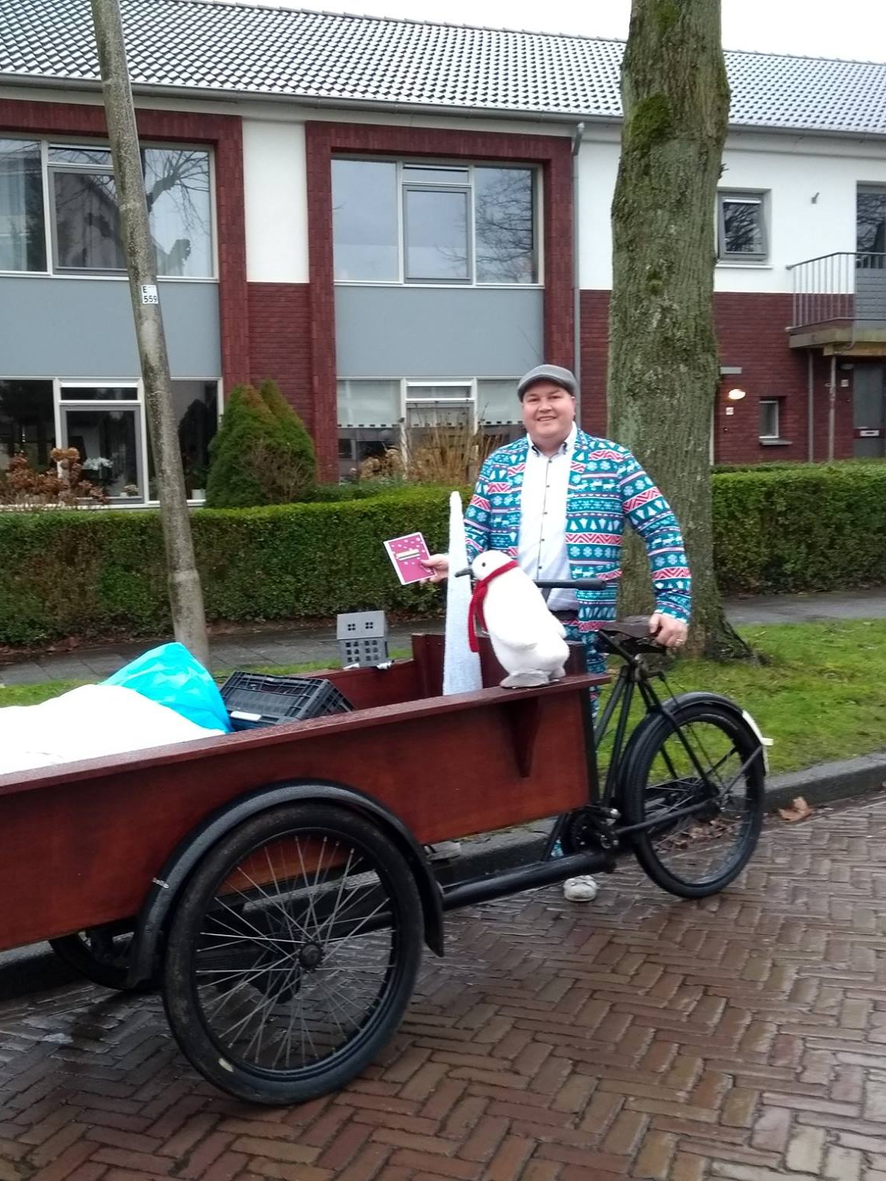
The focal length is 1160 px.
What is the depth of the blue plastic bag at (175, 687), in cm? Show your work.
Opposite edges: (107, 678), (232, 731)
True size ≈ 38.7 cm
Size in pixels = √((232 - 107)² + (731 - 678)²) = 136 px
Distance = focal length · true size / size in pixels = 1160 · 38.7 / 136 = 330.1 cm
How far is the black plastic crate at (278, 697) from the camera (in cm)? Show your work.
Opposite edges: (223, 704), (337, 688)
True size ≈ 34.5 cm
Size in pixels = √((337 - 223)² + (704 - 688)²) = 115 px
Distance = focal length · true size / size in pixels = 1160 · 34.5 / 115 = 348.0 cm
